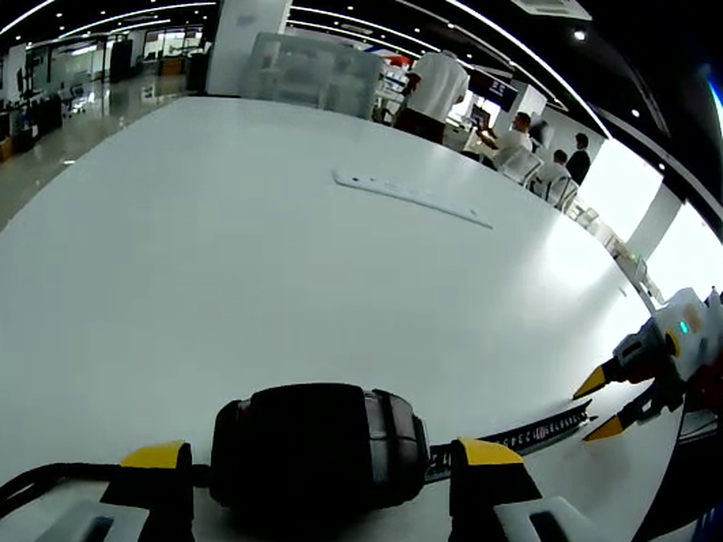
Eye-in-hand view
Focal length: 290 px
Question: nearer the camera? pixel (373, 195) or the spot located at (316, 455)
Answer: The spot located at (316, 455)

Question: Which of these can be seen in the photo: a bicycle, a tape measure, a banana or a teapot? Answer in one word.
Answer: Tape measure

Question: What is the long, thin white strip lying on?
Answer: The long, thin white strip is lying on the white table.

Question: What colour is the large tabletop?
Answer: White

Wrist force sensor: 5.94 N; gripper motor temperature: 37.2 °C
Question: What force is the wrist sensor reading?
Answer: The wrist force sensor reads 5.94 N.

